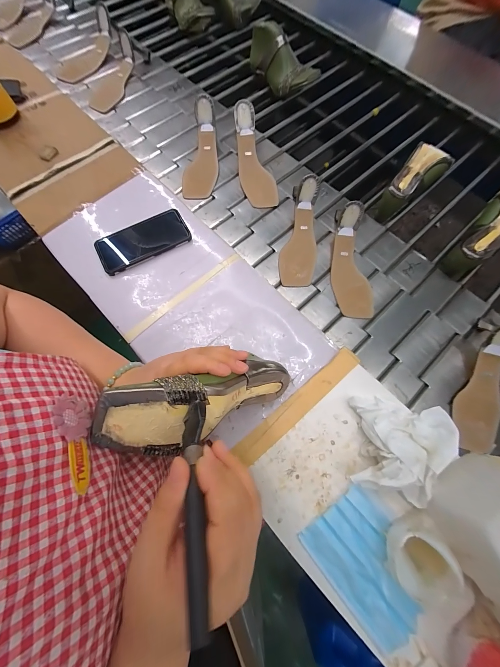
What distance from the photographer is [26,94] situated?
577 mm

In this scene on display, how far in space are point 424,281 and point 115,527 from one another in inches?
24.14

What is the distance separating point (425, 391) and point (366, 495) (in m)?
0.213

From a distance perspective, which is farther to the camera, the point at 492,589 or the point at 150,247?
the point at 150,247

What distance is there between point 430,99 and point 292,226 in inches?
22.51

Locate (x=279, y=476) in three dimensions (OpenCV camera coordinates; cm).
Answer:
(4.0, 19.8, 34.2)

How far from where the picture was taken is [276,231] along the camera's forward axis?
0.534m

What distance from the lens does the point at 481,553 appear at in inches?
10.14

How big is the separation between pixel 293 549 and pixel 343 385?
0.226 meters

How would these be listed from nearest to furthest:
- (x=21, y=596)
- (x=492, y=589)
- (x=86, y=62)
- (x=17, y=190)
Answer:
1. (x=21, y=596)
2. (x=492, y=589)
3. (x=17, y=190)
4. (x=86, y=62)

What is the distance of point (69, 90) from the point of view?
662mm

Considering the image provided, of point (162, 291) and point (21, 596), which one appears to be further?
point (162, 291)

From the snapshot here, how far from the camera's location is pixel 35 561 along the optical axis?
0.150 meters

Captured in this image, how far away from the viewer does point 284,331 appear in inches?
16.35

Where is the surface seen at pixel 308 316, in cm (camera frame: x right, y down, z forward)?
(11.3, -3.3, 47.4)

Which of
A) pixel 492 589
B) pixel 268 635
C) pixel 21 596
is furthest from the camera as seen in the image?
pixel 268 635

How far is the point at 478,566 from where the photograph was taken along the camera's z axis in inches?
10.39

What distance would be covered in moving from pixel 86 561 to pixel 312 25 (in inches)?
48.38

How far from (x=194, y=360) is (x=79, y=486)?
0.425ft

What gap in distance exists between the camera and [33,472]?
6.61 inches

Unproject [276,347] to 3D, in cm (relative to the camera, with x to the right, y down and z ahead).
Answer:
(4.2, 2.3, 39.8)

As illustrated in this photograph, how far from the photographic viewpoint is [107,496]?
20.1 cm
